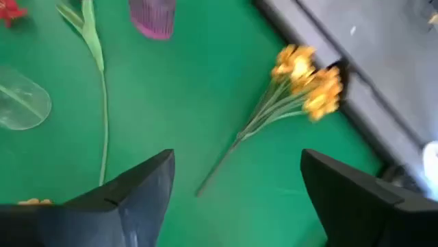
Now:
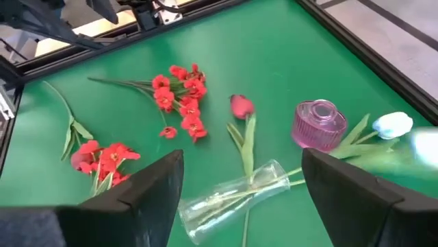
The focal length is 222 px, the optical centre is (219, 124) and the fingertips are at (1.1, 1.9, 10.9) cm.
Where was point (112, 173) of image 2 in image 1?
out of view
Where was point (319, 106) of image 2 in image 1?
out of view
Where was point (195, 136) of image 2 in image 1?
[7, 17]
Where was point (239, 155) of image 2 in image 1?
[81, 39]
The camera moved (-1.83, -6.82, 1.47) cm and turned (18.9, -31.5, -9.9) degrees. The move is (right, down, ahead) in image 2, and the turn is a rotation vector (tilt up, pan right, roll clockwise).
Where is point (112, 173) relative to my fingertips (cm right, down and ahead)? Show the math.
In image 1: out of view, so can't triangulate
Depth by eye ≈ 31.6 cm
Right of the camera = (x - centre x) · depth / focal length = (112 - 219) · 31.6 / 222 = -15.2 cm
Down from the camera = (y - centre y) · depth / focal length = (173 - 124) · 31.6 / 222 = 7.0 cm
Offset = (right, down, depth) - fingertips = (-15.2, 7.0, 31.6) - (1.1, 1.9, 10.9) = (-16.3, 5.1, 20.7) cm
Between the fingers? no
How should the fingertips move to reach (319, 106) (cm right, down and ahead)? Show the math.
In image 1: out of view, so can't triangulate
Depth by eye ≈ 30.0 cm
Right of the camera ≈ 13.7 cm
Down from the camera ≈ -2.4 cm
Offset = (right, down, depth) - fingertips = (13.7, -2.4, 30.0) - (1.1, 1.9, 10.9) = (12.6, -4.3, 19.1) cm
Between the fingers? no
